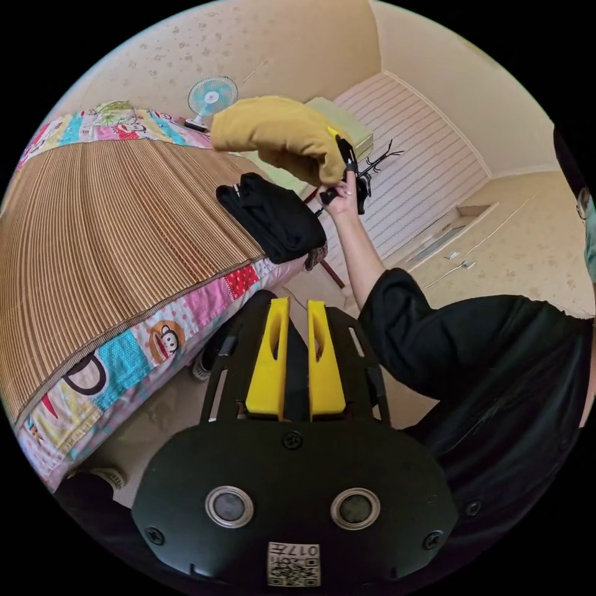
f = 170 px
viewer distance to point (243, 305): 435 mm.
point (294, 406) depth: 306 mm.
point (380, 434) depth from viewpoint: 46 mm.
